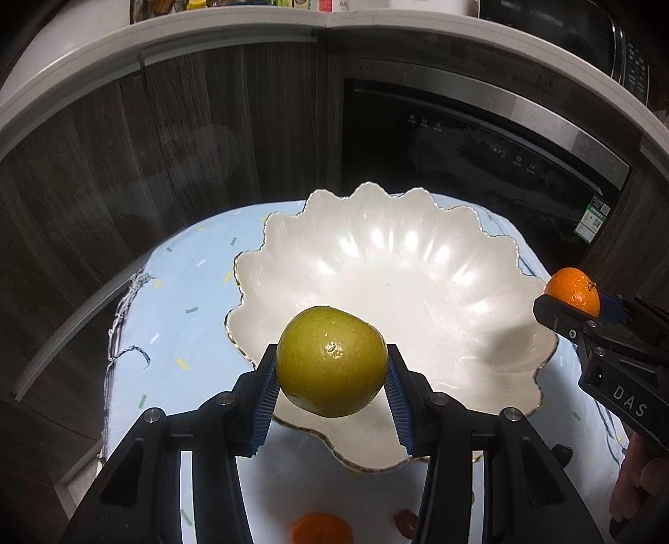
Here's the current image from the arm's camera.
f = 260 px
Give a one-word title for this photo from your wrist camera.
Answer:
Citrus
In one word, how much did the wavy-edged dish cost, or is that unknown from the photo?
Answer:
Unknown
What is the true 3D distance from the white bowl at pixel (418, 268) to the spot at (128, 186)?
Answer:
43.7cm
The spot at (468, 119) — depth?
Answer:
33.2cm
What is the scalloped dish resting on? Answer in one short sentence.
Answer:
It is resting on a table covered with a light blue cloth.
